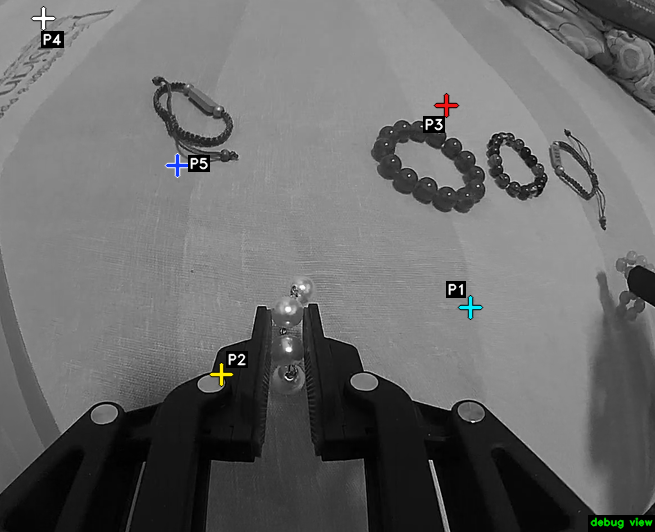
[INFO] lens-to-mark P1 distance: 0.17 m
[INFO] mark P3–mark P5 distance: 0.22 m
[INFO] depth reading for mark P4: 0.27 m
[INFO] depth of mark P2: 0.08 m
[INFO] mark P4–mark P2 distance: 0.58 m
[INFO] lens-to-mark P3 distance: 0.26 m
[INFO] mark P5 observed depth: 0.18 m
